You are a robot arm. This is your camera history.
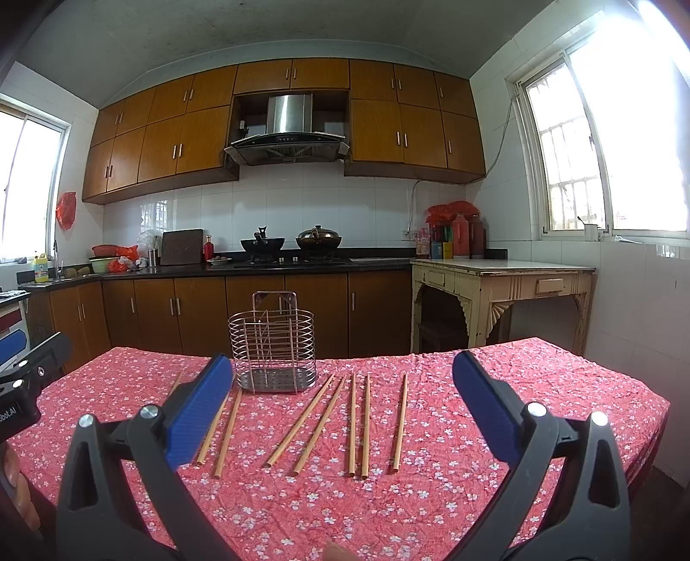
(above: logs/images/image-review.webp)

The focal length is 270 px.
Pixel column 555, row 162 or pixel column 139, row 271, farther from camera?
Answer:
pixel column 139, row 271
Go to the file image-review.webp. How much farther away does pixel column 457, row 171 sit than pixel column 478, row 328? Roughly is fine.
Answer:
1.0m
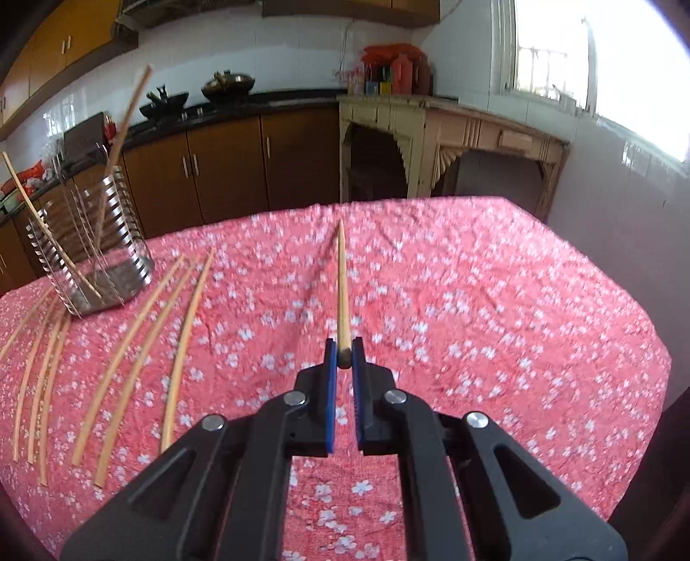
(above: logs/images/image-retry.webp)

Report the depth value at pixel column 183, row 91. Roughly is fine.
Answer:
1.1m
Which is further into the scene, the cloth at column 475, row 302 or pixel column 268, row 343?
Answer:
the cloth at column 475, row 302
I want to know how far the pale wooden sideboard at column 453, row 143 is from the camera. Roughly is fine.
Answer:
0.6m
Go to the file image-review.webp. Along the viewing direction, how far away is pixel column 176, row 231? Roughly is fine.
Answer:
1.9m
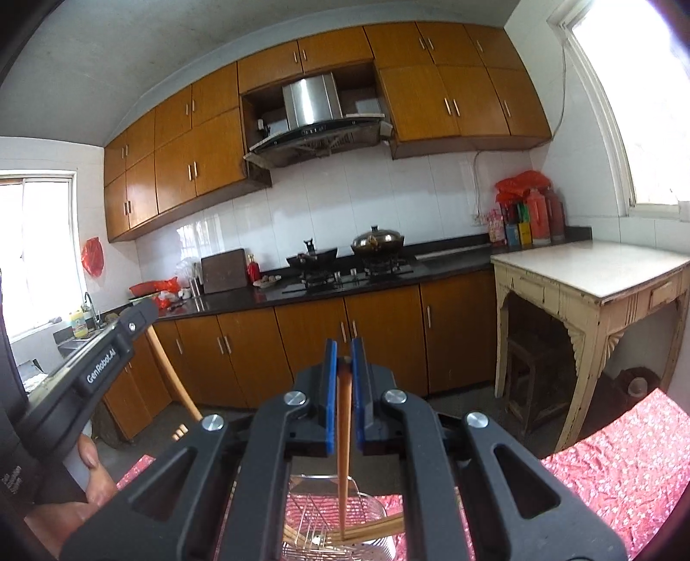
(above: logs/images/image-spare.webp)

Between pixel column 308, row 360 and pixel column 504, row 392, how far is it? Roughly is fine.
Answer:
1.1m
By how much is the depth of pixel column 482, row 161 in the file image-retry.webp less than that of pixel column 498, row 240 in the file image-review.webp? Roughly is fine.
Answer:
0.5m
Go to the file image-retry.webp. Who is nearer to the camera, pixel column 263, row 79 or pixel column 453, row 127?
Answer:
pixel column 453, row 127
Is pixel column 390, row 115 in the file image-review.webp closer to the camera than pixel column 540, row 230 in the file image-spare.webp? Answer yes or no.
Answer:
no
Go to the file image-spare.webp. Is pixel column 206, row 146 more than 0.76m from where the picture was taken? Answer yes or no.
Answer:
yes
